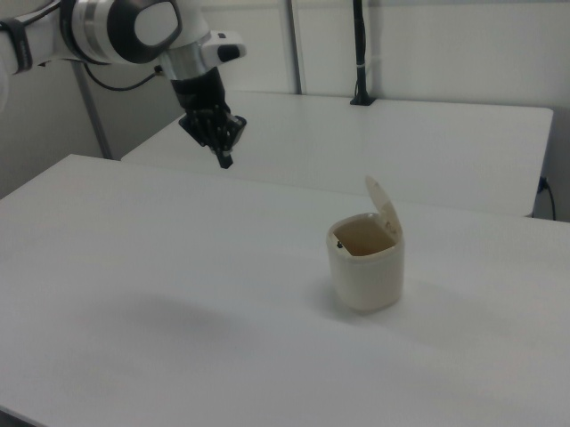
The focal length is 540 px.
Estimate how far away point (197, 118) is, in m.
0.868
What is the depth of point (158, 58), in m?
0.792
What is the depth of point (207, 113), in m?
0.861
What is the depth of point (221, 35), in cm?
81.2
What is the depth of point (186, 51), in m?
0.769
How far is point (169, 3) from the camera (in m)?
0.703
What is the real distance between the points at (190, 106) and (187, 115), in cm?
6.0
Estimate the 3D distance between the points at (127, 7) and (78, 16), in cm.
7.7
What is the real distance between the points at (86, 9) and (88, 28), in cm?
2.4
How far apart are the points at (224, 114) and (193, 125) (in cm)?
8.6
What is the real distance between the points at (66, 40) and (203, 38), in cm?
18.5
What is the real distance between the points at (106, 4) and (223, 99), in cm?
23.2
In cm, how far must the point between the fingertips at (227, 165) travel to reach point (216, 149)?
3.9
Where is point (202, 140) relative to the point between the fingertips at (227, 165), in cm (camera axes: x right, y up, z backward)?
-3.9, 3.8, 2.8
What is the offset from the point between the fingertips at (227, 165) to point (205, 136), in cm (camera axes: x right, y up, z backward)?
-3.2, 4.3, 4.7
